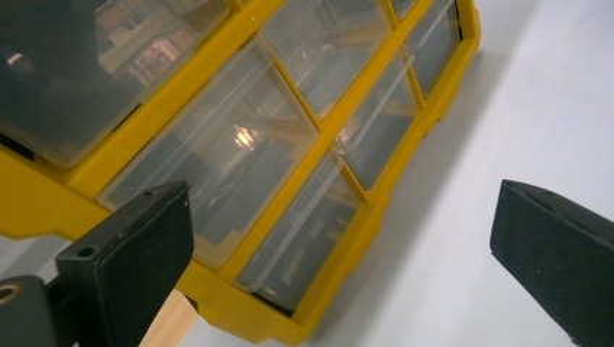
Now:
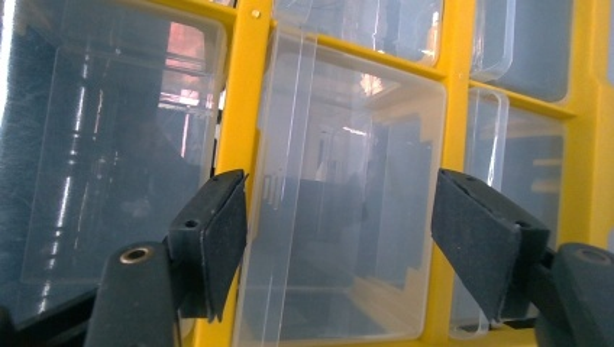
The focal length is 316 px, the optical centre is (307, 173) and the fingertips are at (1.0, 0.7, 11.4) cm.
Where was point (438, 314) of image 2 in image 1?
[236, 261]
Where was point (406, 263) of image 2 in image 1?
[232, 225]
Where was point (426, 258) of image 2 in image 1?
[250, 223]
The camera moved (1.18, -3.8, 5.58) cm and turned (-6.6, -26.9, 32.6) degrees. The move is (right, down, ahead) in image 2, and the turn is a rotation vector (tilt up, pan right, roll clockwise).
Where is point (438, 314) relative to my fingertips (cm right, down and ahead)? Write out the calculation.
In image 1: (236, 261)
Lens distortion: small
Corrected for the turn = (236, 261) rotated by (6.6, 26.9, -32.6) degrees = (429, 209)
Shift in y = 209 - 314 = -105 px
Pixels from centre = 209 - 173 = 36 px
Depth = (focal length * move down - pixels from centre * move ahead) / shift = (316 * (-3.8) - 36 * 5.58) / (-105) = (-1200.8 - 200.88) / (-105) = -1401.68 / (-105) = 13.3 cm
Right of the camera = (x - centre x) * depth / focal length = (438 - 307) * 13.3 / 316 = 5.5 cm
Down from the camera = (y - centre y) * depth / focal length = (314 - 173) * 13.3 / 316 = 5.9 cm
Offset = (right, down, depth) - fingertips = (5.5, 5.9, 13.3) - (1.0, 0.7, 11.4) = (4.5, 5.2, 1.9) cm
Between the fingers? no
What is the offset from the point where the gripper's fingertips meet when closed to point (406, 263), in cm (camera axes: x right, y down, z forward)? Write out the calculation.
In image 1: (232, 225)
Lens distortion: small
Corrected for the turn = (232, 225) rotated by (6.6, 26.9, -32.6) degrees = (405, 180)
Shift in y = 180 - 263 = -83 px
Pixels from centre = 180 - 173 = 7 px
Depth = (focal length * move down - pixels from centre * move ahead) / shift = (316 * (-3.8) - 7 * 5.58) / (-83) = (-1200.8 - 39.06) / (-83) = -1239.86 / (-83) = 14.9 cm
Right of the camera = (x - centre x) * depth / focal length = (406 - 307) * 14.9 / 316 = 4.7 cm
Down from the camera = (y - centre y) * depth / focal length = (263 - 173) * 14.9 / 316 = 4.2 cm
Offset = (right, down, depth) - fingertips = (4.7, 4.2, 14.9) - (1.0, 0.7, 11.4) = (3.7, 3.5, 3.5) cm
Between the fingers? no
